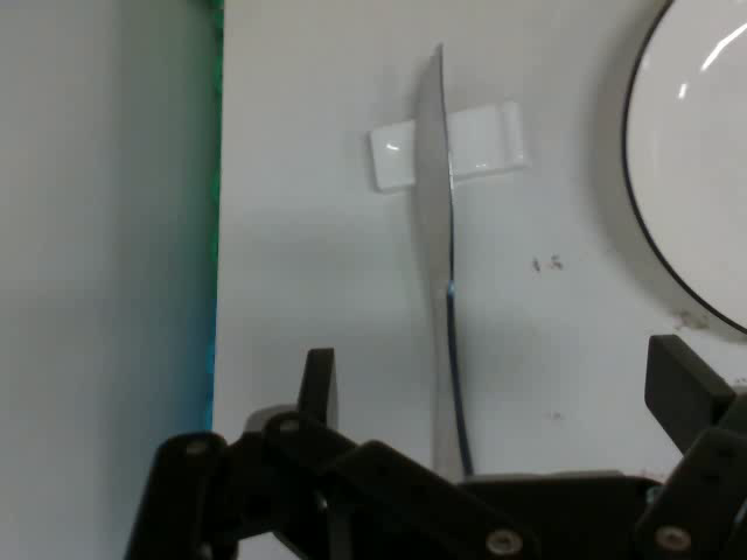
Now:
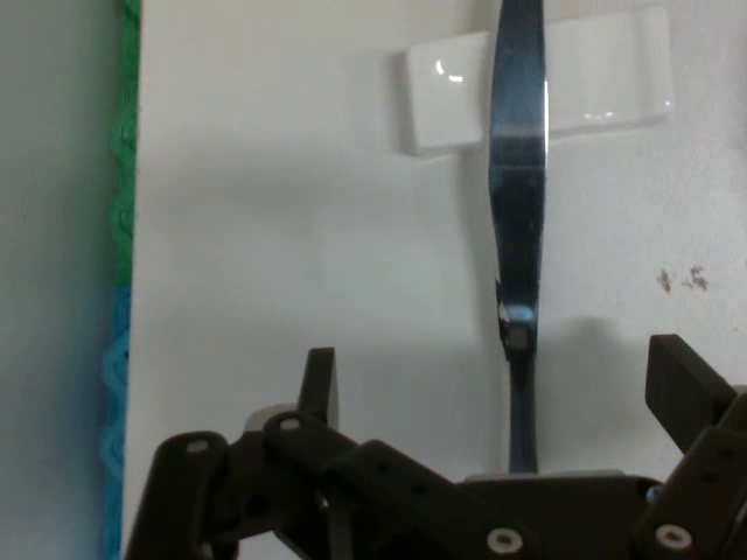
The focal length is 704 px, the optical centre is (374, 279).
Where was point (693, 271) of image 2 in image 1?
[553, 258]
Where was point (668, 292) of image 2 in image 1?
[538, 272]
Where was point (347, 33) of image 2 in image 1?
[340, 121]
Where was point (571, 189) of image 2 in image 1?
[476, 210]
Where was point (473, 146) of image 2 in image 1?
[414, 186]
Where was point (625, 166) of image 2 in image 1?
[508, 195]
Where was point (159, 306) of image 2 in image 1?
[232, 293]
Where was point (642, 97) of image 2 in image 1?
[506, 154]
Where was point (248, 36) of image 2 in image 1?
[282, 126]
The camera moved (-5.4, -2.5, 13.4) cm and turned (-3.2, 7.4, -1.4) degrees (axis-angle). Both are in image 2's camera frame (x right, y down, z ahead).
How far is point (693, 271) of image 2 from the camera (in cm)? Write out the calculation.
In image 1: (553, 258)
Lens distortion: small
With the camera's turn undone = (553, 258) rotated by (3.2, -7.4, 1.4) degrees = (460, 223)
Parallax in x = 460 - 693 = -233 px
Pixels from centre = 460 - 374 = 86 px
Depth = (focal length × move right - pixels from centre × move ahead) / parallax = (704 × (-5.4) - 86 × 13.4) / (-233) = (-3801.6 - 1152.4) / (-233) = -4954 / (-233) = 21.3 cm
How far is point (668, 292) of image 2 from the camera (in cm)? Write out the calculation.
In image 1: (538, 272)
Lens distortion: small
With the camera's turn undone = (538, 272) rotated by (3.2, -7.4, 1.4) degrees = (445, 236)
Parallax in x = 445 - 668 = -223 px
Pixels from centre = 445 - 374 = 71 px
Depth = (focal length × move right - pixels from centre × move ahead) / parallax = (704 × (-5.4) - 71 × 13.4) / (-223) = (-3801.6 - 951.4) / (-223) = -4753 / (-223) = 21.3 cm
